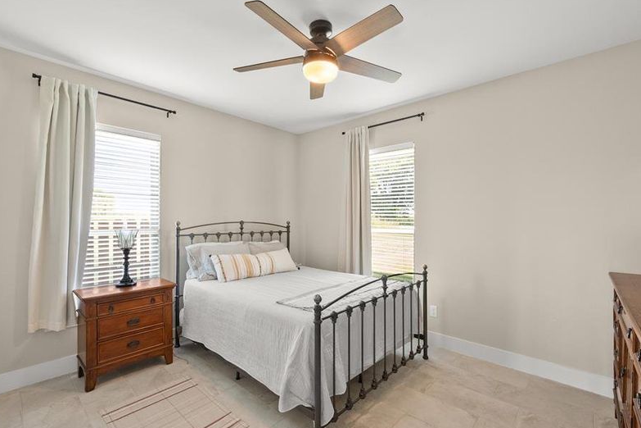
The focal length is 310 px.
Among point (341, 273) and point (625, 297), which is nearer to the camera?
point (625, 297)

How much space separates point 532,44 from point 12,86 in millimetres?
4148

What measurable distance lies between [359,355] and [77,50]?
3273 mm

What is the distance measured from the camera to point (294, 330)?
2.04 m

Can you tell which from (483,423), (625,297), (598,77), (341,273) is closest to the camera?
(625,297)

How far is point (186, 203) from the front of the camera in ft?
12.0

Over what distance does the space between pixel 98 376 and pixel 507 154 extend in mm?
4130

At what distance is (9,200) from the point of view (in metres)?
2.60

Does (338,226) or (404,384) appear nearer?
(404,384)

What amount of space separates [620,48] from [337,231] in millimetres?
3269

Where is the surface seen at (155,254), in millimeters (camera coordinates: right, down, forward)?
(-1779, 441, 3400)

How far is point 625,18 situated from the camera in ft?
6.66

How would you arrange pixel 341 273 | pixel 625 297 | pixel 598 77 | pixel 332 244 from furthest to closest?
pixel 332 244 > pixel 341 273 > pixel 598 77 > pixel 625 297

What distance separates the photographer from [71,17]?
218 centimetres

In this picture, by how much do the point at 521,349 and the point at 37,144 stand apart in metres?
4.61

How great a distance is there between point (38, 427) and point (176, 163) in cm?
249

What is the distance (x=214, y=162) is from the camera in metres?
3.91

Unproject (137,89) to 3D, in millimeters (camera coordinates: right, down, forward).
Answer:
(-1891, -1279, 3304)

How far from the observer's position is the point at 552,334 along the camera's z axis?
2.60 m

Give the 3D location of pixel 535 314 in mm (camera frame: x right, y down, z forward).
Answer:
(1929, 899, 2687)

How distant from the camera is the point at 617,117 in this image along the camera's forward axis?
234 cm

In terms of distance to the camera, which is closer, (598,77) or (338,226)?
(598,77)

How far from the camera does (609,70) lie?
239 cm
